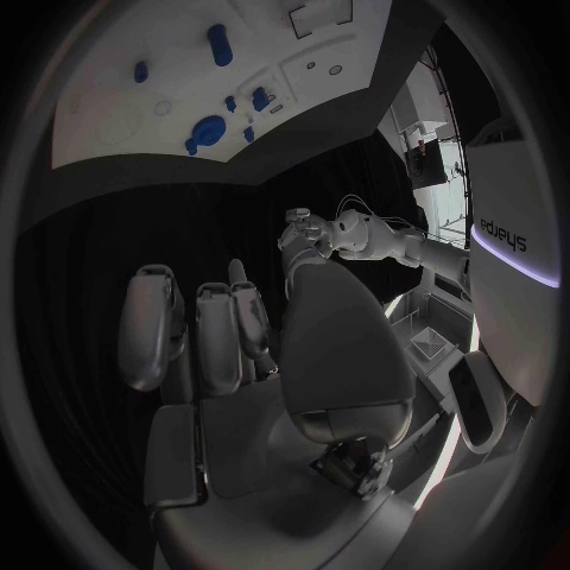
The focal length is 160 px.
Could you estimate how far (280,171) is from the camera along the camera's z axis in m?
0.71

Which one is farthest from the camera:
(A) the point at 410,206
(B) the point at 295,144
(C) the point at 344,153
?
(A) the point at 410,206

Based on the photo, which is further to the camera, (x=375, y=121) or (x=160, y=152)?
(x=375, y=121)

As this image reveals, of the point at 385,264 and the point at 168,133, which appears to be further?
the point at 385,264

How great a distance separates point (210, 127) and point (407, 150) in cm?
187.9

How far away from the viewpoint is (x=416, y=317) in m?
2.54

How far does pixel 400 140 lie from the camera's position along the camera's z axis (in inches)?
43.01

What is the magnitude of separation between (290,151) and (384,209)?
113.2cm

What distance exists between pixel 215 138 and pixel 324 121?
0.997 ft

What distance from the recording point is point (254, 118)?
0.799ft

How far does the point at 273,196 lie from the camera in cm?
83.6

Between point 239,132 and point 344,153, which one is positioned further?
point 344,153

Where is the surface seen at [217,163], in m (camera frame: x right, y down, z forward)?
(-0.170, -0.261, 0.362)

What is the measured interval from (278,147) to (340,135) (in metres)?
0.25

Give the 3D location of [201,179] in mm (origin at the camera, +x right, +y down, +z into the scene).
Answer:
(-239, -251, 404)

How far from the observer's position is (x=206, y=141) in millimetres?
222

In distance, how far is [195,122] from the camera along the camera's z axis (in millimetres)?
182

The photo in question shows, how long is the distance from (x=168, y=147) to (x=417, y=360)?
3248mm

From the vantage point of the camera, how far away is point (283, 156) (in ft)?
1.71

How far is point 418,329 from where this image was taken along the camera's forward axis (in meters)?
2.35

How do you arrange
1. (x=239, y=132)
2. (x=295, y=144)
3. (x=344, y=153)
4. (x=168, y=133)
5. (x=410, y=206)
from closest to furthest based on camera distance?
(x=168, y=133) < (x=239, y=132) < (x=295, y=144) < (x=344, y=153) < (x=410, y=206)

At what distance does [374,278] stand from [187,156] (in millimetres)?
1380

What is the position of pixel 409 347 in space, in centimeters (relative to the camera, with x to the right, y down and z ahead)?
(225.6, 88.6, 220.5)
